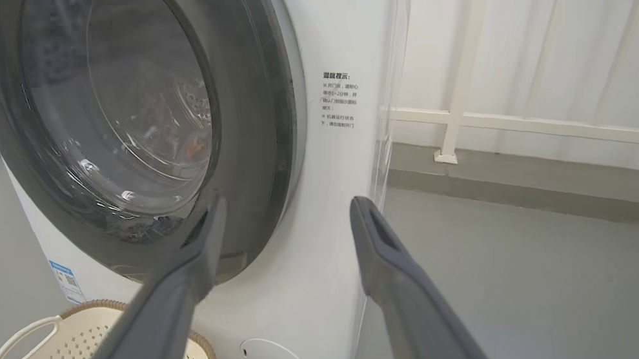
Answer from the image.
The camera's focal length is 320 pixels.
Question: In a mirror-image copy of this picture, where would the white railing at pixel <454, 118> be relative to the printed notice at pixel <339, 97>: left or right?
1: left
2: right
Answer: 1

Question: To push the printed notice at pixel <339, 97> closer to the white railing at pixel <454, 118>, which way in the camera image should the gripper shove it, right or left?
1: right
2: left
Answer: 1

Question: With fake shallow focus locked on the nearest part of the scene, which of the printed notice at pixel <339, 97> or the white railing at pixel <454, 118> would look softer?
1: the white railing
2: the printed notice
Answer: 1

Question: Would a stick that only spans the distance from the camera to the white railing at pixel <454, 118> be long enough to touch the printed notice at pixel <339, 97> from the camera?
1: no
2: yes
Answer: 2

